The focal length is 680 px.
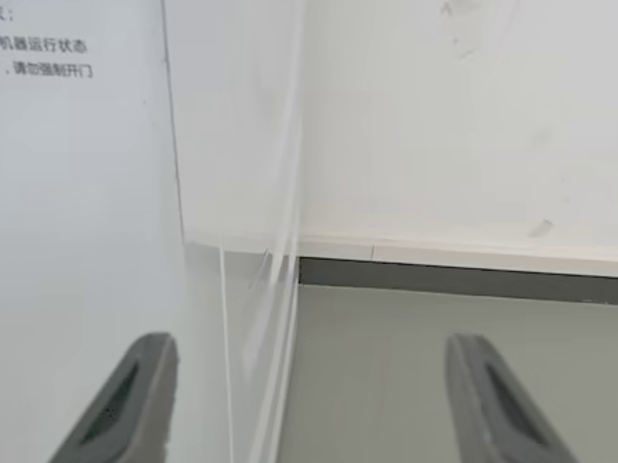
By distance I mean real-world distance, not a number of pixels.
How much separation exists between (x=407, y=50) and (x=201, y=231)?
0.582 metres

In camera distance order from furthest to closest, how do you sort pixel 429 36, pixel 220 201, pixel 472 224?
pixel 472 224 → pixel 429 36 → pixel 220 201

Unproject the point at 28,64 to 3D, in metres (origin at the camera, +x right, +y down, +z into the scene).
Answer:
(-0.076, -0.045, 0.189)

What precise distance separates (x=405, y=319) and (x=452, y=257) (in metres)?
0.099

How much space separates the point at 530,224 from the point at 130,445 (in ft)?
2.687

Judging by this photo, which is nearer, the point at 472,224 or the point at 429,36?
the point at 429,36

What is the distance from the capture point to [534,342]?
828mm

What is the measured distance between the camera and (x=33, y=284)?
0.227m

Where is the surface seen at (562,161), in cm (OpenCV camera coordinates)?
(29.2, -8.1, 80.6)

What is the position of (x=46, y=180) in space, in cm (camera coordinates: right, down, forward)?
(-7.9, -1.5, 20.7)

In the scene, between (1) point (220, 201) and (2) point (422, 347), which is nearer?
(1) point (220, 201)

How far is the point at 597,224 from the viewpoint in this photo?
2.753 ft

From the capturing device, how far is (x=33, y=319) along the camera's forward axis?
234 millimetres

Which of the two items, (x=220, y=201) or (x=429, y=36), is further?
(x=429, y=36)

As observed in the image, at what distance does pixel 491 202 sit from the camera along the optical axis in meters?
0.841

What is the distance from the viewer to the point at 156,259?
0.716 feet

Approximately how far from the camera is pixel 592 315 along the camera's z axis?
873 millimetres

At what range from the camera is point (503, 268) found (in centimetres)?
86.5

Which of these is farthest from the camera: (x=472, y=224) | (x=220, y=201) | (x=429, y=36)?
(x=472, y=224)

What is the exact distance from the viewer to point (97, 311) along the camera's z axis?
0.756 ft

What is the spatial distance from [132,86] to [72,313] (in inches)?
3.36

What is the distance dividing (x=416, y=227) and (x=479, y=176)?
3.86 inches

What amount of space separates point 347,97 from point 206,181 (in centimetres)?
57.5
